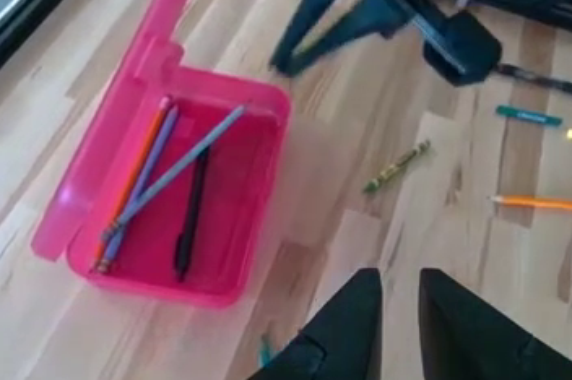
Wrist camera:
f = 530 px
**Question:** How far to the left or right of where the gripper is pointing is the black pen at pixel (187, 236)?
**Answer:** Left: 15.8 centimetres

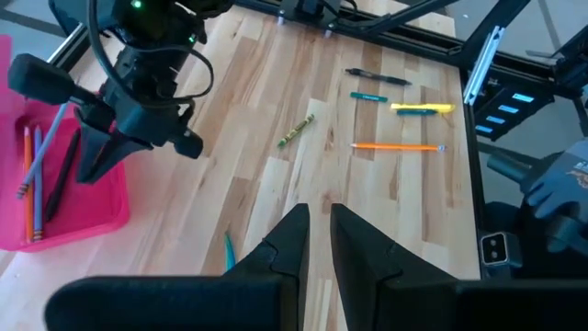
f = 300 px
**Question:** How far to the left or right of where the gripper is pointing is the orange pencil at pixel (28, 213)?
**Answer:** Left: 35.6 centimetres

